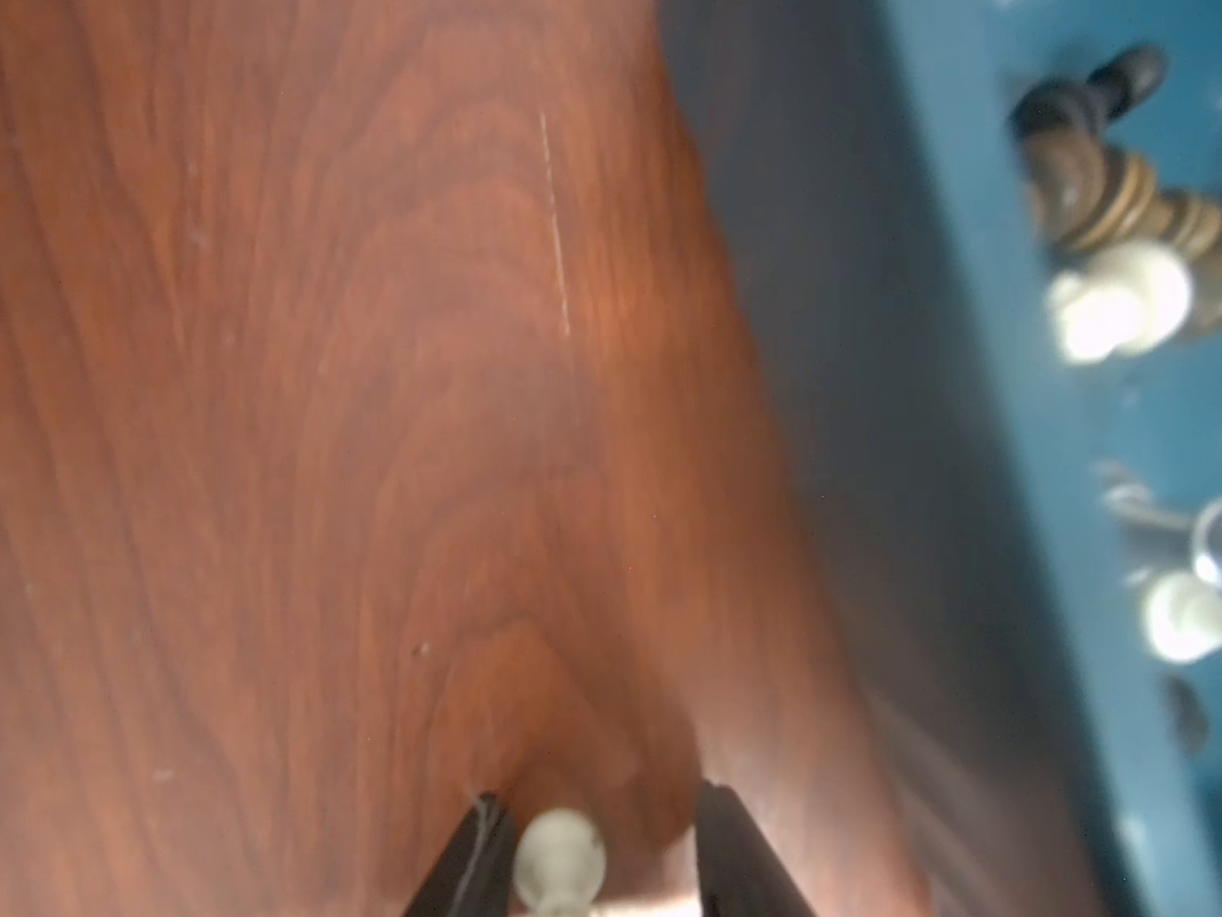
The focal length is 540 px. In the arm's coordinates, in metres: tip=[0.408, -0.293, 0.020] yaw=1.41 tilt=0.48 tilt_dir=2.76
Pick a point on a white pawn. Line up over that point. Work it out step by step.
White pawn: at (560, 857)
Where the gripper would land: (610, 774)
Offset right in the image ≈ -0.010 m
Offset up in the image ≈ -0.008 m
Image right, in the arm's axes = (cos(yaw), sin(yaw)) = (cos(1.41), sin(1.41)) = (0.160, 0.987)
Image up, in the arm's axes = (-sin(yaw), cos(yaw)) = (-0.987, 0.160)
Move = offset right · image right + offset up · image up = -0.010 · (0.160, 0.987) + (-0.008) · (-0.987, 0.160) = (0.006, -0.011) m
Target = tip + move = (0.408, -0.293) + (0.006, -0.011) = (0.414, -0.304) m
Length of the move = √(0.006² + (-0.011)²) = 0.013 m
Lined up before the move (within 0.02 m)? 0.013 < 0.02, so yes
